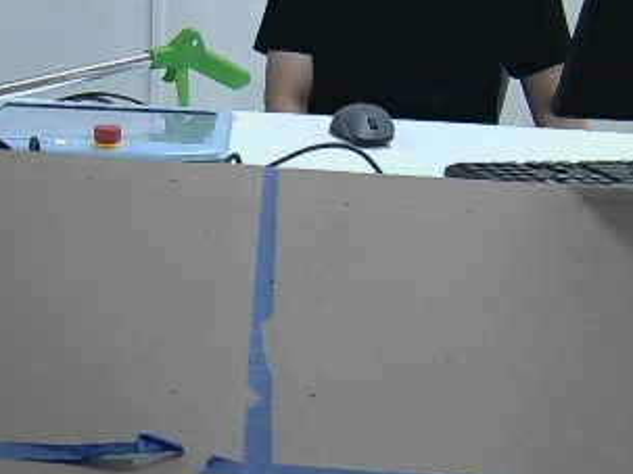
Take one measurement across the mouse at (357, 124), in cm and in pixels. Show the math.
Actual size ≈ 7.7 cm
Endpoints: (331, 124), (391, 124)
Apparent size = 391 - 331 = 60 px
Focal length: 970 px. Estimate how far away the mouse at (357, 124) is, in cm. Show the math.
Depth = focal length * actual size / apparent size = 970 * 7.7 / 60 = 124.5 cm
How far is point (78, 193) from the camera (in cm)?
61.2
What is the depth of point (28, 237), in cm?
53.5
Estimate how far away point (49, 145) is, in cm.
100.3
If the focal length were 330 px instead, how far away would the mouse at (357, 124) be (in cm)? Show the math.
Depth = focal length * actual size / apparent size = 330 * 7.7 / 60 = 42.4 cm
